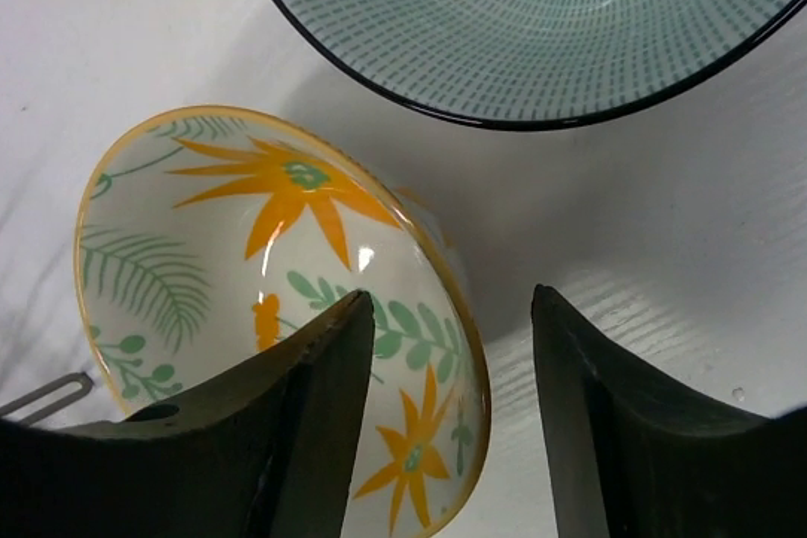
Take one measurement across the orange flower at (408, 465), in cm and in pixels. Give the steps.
True size: about 4.0 cm
Edge pixels: (388, 527), (436, 381)
Size in pixels = sqrt((436 - 388)^2 + (527 - 381)^2) = 154 px
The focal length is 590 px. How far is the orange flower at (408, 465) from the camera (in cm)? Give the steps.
Depth = focal length * true size / size in pixels = 590 * 4.0 / 154 = 15.3 cm
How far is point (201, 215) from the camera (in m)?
0.170
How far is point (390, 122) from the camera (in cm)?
16.9
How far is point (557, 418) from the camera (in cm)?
10.9
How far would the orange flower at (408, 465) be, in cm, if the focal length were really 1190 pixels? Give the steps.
Depth = focal length * true size / size in pixels = 1190 * 4.0 / 154 = 30.9 cm
